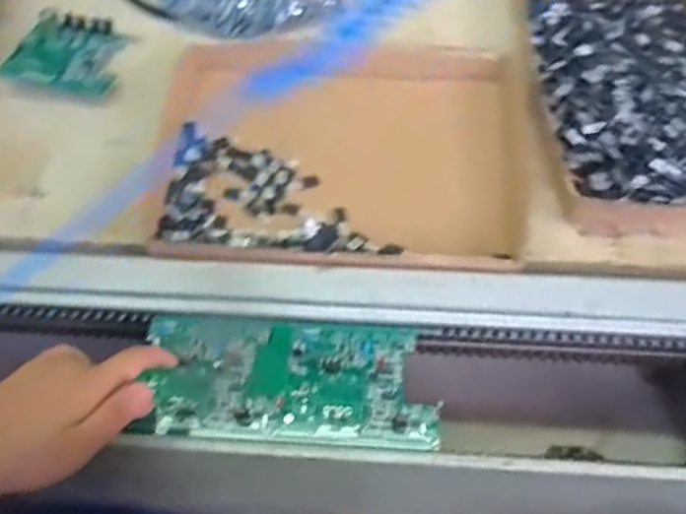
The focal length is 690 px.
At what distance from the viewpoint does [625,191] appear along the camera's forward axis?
601mm

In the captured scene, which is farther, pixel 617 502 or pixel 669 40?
pixel 669 40

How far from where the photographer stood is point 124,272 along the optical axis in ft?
1.843

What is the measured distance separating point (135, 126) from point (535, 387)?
0.448m

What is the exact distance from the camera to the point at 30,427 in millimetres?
389

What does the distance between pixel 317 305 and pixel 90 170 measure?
0.271 metres

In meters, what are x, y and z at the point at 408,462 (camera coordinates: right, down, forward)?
(0.044, 0.137, 0.459)

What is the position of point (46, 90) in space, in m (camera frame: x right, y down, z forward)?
(-0.297, -0.167, 0.689)

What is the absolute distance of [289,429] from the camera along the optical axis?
0.481 meters

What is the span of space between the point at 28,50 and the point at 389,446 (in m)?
0.558

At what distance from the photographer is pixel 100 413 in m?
0.402

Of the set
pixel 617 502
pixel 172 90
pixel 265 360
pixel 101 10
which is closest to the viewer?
pixel 617 502

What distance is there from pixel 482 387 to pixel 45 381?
37.5 centimetres

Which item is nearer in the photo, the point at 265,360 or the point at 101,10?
the point at 265,360

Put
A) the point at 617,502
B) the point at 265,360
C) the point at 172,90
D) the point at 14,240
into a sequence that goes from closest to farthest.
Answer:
the point at 617,502
the point at 265,360
the point at 14,240
the point at 172,90

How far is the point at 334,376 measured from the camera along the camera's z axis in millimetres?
507

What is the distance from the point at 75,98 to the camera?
27.07 inches

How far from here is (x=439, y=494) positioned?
453 mm

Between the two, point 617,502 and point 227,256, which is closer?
point 617,502

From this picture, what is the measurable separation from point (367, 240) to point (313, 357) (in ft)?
0.399

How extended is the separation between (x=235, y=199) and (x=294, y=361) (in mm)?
176

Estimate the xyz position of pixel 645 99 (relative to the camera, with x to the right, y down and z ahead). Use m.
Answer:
(0.277, -0.144, 0.630)

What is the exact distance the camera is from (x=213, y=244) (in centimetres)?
57.0
